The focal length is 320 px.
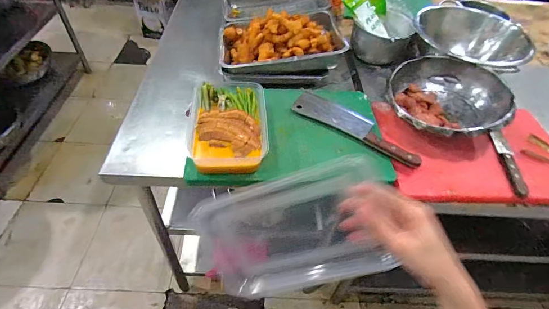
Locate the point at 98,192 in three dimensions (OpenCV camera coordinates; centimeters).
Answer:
(-97.0, 20.7, 175.0)

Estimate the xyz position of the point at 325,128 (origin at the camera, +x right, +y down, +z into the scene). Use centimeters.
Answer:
(12.4, -6.3, 77.2)

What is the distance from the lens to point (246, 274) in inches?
54.62

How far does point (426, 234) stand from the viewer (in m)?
0.339

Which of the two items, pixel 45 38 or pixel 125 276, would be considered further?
pixel 45 38

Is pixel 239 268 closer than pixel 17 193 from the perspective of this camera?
Yes

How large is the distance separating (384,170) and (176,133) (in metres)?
0.496

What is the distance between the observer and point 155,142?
2.455 feet

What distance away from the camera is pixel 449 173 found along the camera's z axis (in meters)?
0.696

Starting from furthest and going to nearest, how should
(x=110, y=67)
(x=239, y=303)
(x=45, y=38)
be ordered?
(x=110, y=67) → (x=45, y=38) → (x=239, y=303)

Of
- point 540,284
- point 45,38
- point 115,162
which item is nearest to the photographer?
point 115,162

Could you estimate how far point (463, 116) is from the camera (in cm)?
83.0

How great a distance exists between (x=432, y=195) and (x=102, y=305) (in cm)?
136.0

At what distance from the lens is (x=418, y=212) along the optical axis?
34.5cm

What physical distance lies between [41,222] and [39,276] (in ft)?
0.990

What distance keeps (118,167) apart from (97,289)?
38.00 inches

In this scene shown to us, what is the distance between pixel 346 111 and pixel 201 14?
0.691 meters

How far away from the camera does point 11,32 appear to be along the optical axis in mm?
1812

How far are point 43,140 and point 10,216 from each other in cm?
49.3

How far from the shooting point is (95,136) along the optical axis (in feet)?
6.624

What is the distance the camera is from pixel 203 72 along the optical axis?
3.008 ft

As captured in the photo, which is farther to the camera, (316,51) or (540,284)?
(540,284)

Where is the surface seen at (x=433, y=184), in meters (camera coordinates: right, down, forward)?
(0.341, 0.063, 0.678)
